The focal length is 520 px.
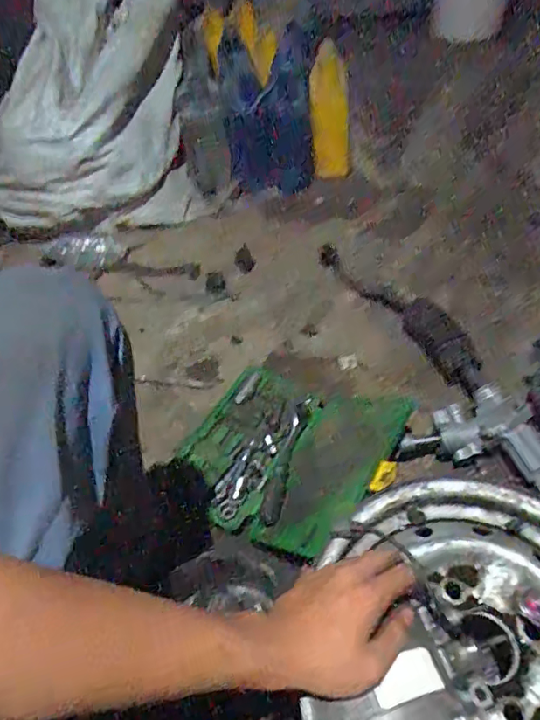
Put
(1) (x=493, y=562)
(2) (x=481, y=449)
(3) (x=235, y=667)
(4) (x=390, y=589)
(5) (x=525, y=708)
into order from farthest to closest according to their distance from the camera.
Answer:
(2) (x=481, y=449), (1) (x=493, y=562), (5) (x=525, y=708), (4) (x=390, y=589), (3) (x=235, y=667)

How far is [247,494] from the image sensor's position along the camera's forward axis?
0.750 meters

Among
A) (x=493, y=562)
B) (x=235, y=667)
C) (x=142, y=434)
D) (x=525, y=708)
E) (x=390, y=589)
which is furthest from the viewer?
(x=142, y=434)

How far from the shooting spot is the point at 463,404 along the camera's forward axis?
77.4 centimetres

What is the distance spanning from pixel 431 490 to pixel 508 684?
197mm

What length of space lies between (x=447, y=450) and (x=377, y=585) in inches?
15.66

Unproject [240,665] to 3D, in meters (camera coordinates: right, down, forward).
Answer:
(-0.020, 0.210, 0.358)

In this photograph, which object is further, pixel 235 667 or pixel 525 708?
pixel 525 708

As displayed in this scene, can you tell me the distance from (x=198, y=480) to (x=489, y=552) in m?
0.396

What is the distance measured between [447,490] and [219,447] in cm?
33.6

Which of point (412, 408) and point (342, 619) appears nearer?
point (342, 619)

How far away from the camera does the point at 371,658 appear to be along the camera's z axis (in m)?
0.382

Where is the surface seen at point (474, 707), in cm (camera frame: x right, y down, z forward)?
(15.7, 26.8, 40.1)

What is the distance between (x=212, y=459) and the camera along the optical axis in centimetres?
78.0

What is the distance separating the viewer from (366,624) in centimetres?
39.0

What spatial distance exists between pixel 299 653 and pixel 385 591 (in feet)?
0.273

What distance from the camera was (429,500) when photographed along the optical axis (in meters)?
0.611

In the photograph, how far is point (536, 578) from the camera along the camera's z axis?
541 mm

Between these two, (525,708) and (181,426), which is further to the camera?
(181,426)

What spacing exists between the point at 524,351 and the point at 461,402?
0.373 feet

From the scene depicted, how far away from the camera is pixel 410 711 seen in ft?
1.234

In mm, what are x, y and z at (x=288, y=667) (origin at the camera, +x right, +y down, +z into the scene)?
(13, 219, 370)

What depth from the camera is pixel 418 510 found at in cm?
61.0
